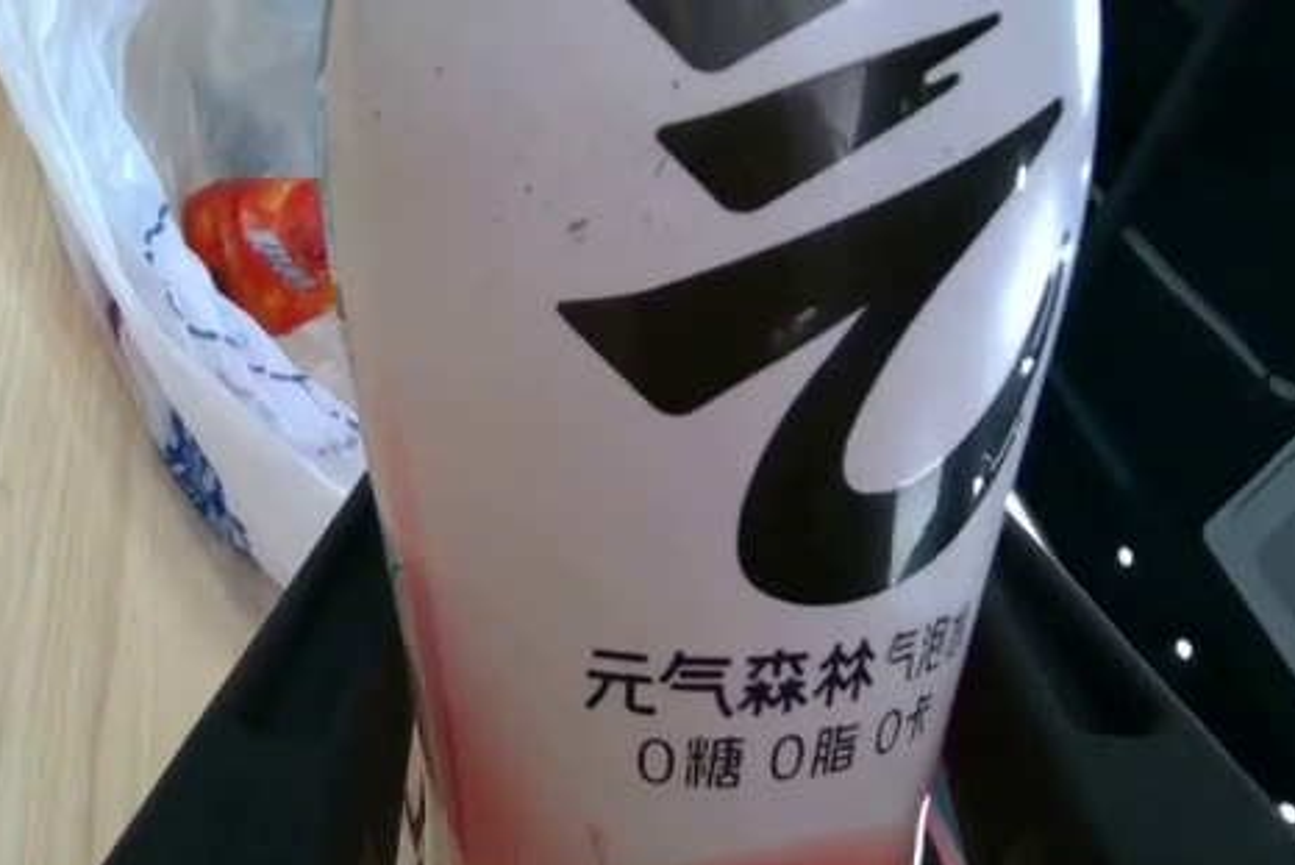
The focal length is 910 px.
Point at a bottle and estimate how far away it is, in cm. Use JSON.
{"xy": [710, 209], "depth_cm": 6.0}
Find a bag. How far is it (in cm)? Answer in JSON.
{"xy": [162, 87], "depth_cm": 35.8}
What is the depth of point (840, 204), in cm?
6.1
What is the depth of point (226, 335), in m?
0.26
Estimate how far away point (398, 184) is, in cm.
6.4
